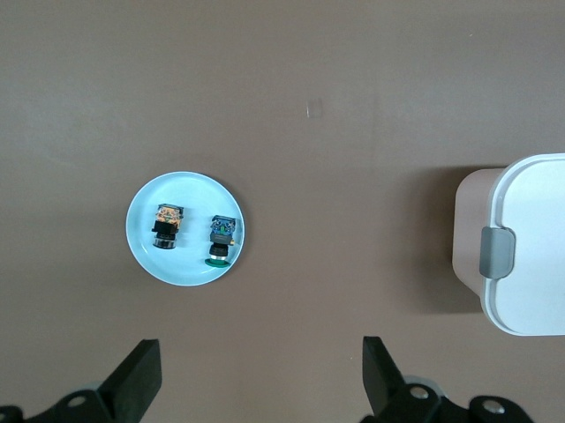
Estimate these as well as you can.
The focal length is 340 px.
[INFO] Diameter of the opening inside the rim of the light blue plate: 6.9 in
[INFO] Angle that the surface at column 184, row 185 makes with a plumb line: 86°
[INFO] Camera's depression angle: 81°
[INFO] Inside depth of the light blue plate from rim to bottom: 0.6 in
